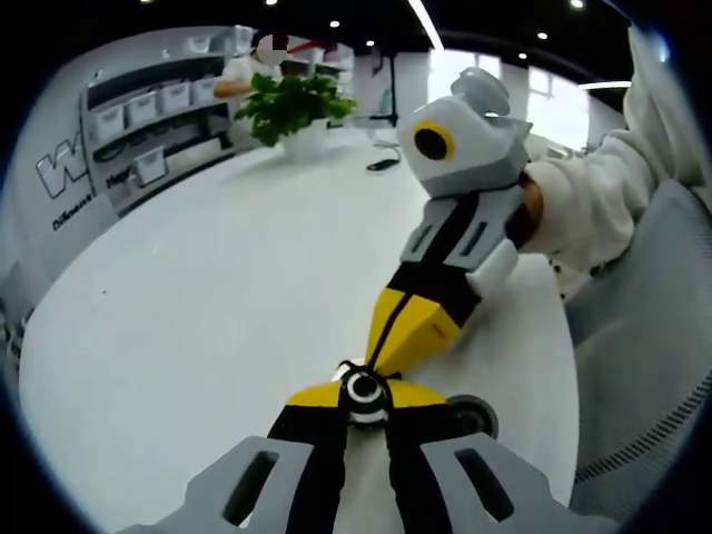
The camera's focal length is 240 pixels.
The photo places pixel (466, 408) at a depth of 0.106 m.
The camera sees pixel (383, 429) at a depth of 0.117 m.
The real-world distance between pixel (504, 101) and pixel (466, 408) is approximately 0.184 m.
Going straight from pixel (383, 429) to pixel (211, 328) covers 0.162 m.
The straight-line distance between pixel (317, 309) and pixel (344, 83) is 4.572 m.
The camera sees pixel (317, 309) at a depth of 0.194 m.
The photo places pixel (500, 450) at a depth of 0.046 m.
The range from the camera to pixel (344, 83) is 3.226 m.
